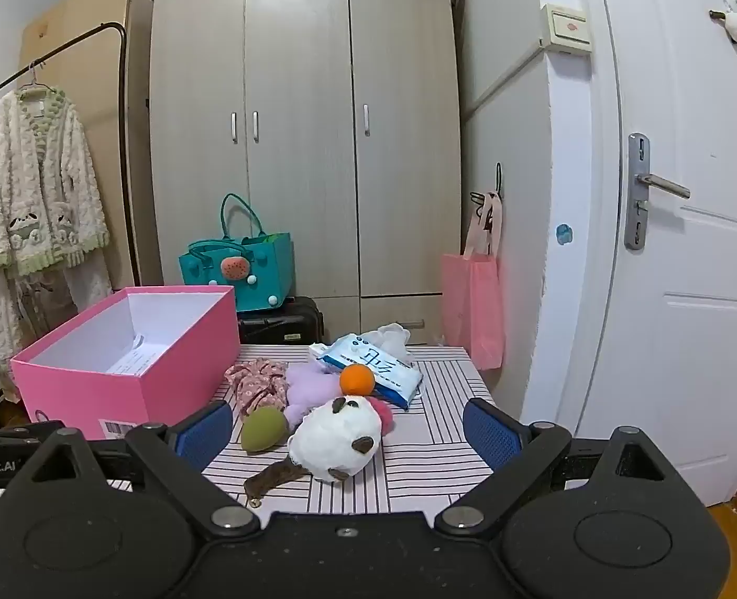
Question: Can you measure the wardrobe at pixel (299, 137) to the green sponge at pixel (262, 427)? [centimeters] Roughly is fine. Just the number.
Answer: 100

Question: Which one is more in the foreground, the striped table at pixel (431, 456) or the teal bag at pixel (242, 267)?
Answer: striped table

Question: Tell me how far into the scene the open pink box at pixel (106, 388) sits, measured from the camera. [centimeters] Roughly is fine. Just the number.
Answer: 29

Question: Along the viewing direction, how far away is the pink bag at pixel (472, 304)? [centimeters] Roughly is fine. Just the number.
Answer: 87

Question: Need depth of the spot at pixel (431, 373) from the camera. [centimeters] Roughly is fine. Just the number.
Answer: 53

